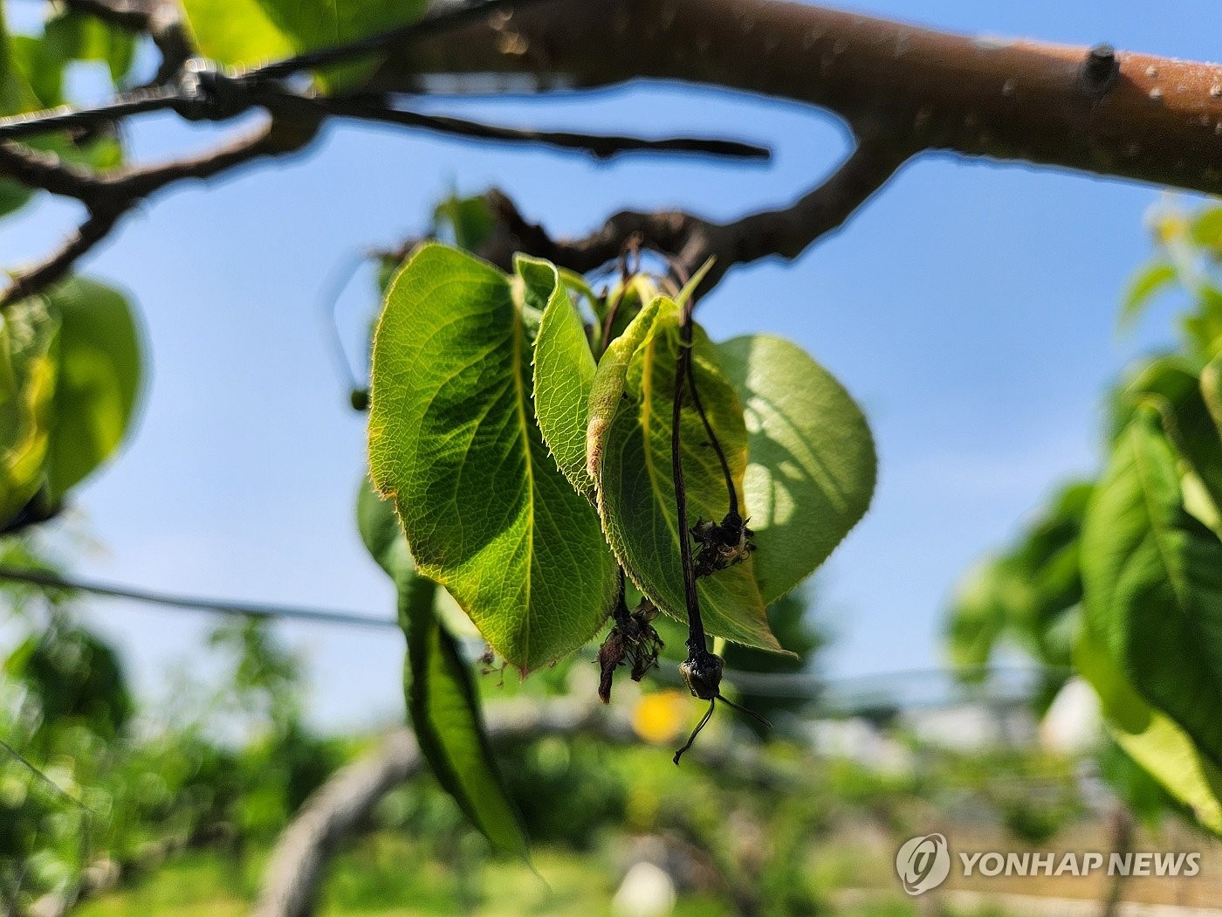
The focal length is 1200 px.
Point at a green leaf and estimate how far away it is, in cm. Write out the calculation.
Pixel: (479, 461)
Opposite edges: (413, 256), (549, 659)
Size in pixels = √((549 - 413)² + (659 - 256)²) = 425 px
Real size ≈ 7.3 cm
Distance from the camera = focal length · real size / size in pixels = 1200 · 7.3 / 425 = 20.6 cm
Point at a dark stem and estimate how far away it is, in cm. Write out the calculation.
Pixel: (682, 492)
Opposite edges: (686, 309), (711, 709)
Size in pixels = √((711 - 686)² + (709 - 309)²) = 401 px
Real size ≈ 6.1 cm
Distance from the camera = focal length · real size / size in pixels = 1200 · 6.1 / 401 = 18.3 cm
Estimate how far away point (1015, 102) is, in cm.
24.5
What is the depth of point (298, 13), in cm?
23.5
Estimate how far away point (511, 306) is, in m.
0.222
